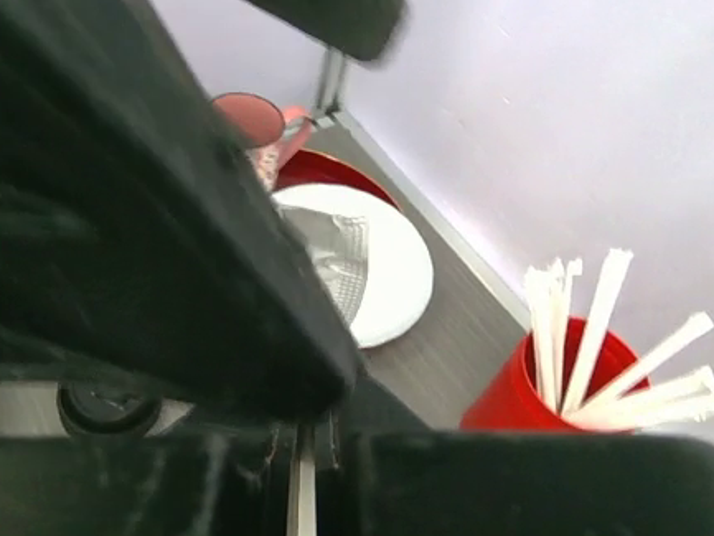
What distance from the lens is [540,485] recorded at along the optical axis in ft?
0.11

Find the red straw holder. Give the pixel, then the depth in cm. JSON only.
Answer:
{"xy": [566, 393], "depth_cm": 56.7}

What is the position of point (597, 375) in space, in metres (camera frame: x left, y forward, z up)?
(-0.205, 0.564, -0.091)

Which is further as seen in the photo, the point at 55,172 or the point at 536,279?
the point at 536,279

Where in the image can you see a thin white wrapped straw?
(305, 531)

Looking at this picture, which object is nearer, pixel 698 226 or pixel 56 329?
pixel 56 329

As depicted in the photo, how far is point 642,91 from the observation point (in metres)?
0.56

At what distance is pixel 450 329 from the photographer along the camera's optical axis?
0.70 meters

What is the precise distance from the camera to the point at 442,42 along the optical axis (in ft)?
2.36

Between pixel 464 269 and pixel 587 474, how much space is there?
2.400 ft

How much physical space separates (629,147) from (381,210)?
0.852ft

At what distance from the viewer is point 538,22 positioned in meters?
0.61

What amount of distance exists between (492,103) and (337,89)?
26.8cm

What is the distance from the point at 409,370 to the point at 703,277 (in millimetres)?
279

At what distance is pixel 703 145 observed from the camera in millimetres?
533

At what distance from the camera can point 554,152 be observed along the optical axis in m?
0.65

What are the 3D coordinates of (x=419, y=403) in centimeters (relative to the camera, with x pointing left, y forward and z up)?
(-6.1, 64.1, -13.3)

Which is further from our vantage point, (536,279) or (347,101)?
(347,101)

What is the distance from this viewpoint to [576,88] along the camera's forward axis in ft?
1.99
